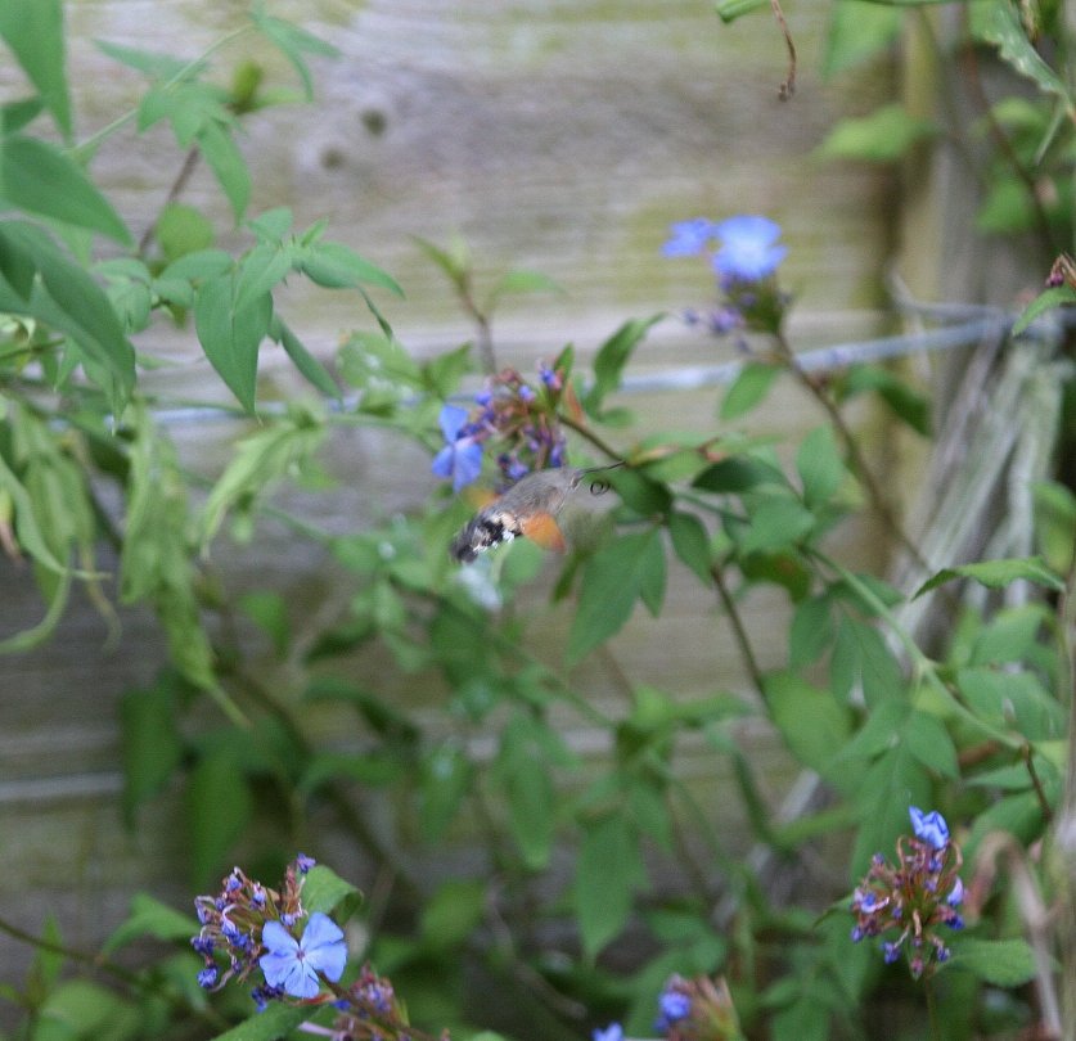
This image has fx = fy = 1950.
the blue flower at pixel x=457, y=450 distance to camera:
52.6 centimeters
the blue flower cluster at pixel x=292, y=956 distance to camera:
43.9 centimeters
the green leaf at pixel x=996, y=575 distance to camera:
49.3 centimeters
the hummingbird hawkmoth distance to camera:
49.4 centimeters
